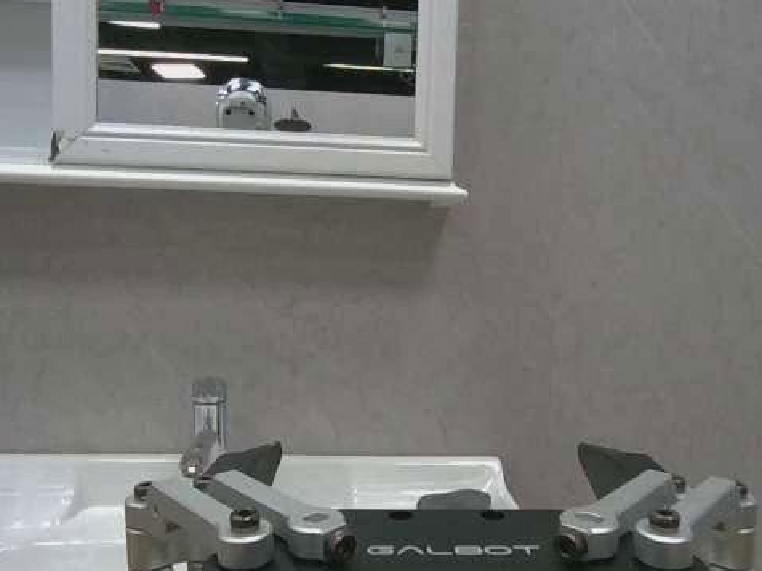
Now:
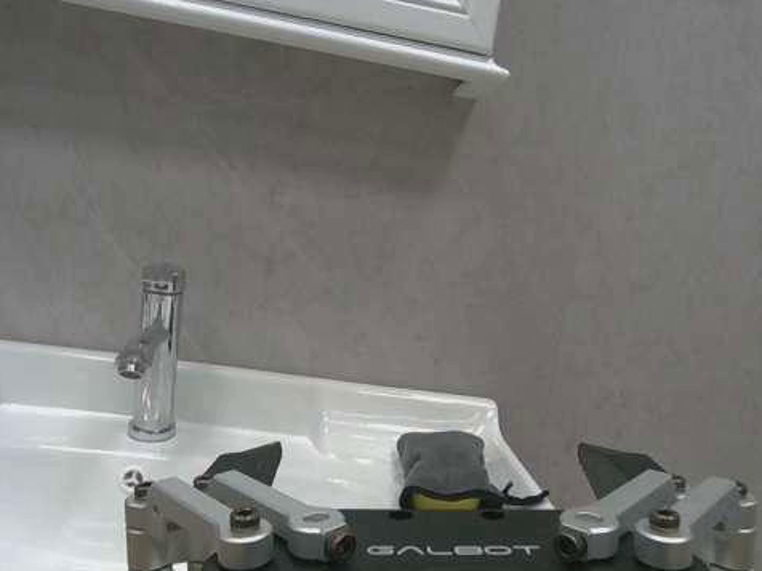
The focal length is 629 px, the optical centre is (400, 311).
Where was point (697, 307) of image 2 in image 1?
[666, 355]
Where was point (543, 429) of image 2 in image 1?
[546, 477]
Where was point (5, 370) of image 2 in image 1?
[87, 479]
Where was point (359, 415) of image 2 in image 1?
[382, 484]
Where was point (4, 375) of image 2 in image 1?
[86, 483]
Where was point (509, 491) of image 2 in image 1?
hidden
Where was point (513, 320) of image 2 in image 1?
[505, 386]
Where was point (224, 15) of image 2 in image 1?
[236, 182]
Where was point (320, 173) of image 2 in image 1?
[327, 285]
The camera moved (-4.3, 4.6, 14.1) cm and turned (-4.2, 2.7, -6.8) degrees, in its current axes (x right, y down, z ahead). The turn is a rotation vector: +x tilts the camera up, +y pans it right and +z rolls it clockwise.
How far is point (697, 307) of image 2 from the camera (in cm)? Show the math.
Same point in image 1: (666, 355)
Lens distortion: small
Corrected for the turn = (666, 355) rotated by (4.2, -2.7, 6.8) degrees = (627, 337)
Disparity in x = 627 − 697 = -70 px
Pixels from centre = 627 − 400 = 227 px
Depth = (focal length × move right − pixels from centre × move ahead) ÷ disparity = (629 × (-4.3) − 227 × 14.1) ÷ (-70) = (-2704.7 − 3200.7) ÷ (-70) = -5905.4 ÷ (-70) = 84.4 cm
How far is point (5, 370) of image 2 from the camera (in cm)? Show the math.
Same point in image 1: (87, 479)
Lens distortion: small
Corrected for the turn = (87, 479) rotated by (4.2, -2.7, 6.8) degrees = (39, 394)
Disparity in x = 39 − 5 = 34 px
Pixels from centre = 39 − 400 = -361 px
Depth = (focal length × move right − pixels from centre × move ahead) ÷ disparity = (629 × (-4.3) − (-361) × 14.1) ÷ 34 = (-2704.7 − (-5090.1)) ÷ 34 = 2385.4 ÷ 34 = 70.2 cm
